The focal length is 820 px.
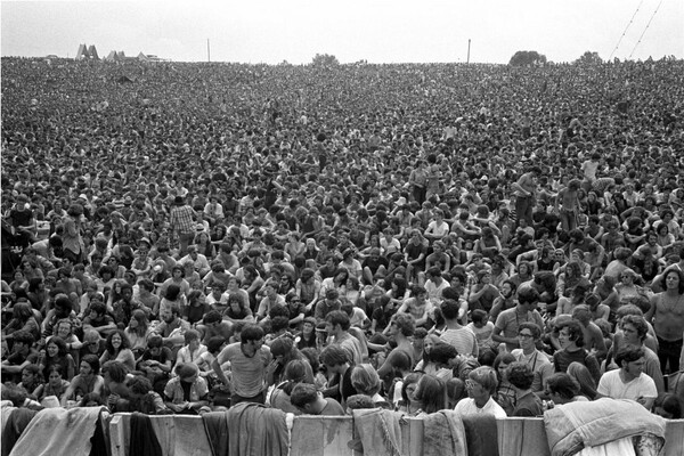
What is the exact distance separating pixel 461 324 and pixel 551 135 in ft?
56.8

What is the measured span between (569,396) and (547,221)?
7875mm

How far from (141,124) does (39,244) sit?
21778 millimetres

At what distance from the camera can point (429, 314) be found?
901 cm

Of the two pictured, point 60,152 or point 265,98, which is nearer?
point 60,152

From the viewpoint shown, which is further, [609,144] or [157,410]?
[609,144]

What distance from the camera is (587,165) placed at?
15.8 metres

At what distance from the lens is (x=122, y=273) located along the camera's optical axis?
1137 cm

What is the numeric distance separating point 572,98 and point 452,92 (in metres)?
10.4

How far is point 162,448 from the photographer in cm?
525

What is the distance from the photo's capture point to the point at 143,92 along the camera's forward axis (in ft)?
162

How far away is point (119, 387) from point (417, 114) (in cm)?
2933

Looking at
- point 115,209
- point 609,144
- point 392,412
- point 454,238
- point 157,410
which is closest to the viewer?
point 392,412

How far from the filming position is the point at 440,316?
8375 mm

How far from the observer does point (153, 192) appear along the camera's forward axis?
16594 millimetres

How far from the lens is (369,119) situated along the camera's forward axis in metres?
33.3

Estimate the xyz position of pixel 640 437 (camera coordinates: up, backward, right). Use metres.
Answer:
(-1.23, -4.82, 1.75)

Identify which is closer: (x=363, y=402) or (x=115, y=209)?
(x=363, y=402)

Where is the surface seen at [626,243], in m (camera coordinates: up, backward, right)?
(-0.22, -11.53, 3.99)

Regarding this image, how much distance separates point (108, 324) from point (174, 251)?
11.5 feet

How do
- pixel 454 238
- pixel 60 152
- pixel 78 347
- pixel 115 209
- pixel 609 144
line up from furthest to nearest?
pixel 60 152
pixel 609 144
pixel 115 209
pixel 454 238
pixel 78 347

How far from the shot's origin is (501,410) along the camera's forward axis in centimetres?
550

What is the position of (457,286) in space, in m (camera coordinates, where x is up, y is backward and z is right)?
(-0.69, -9.62, 1.36)
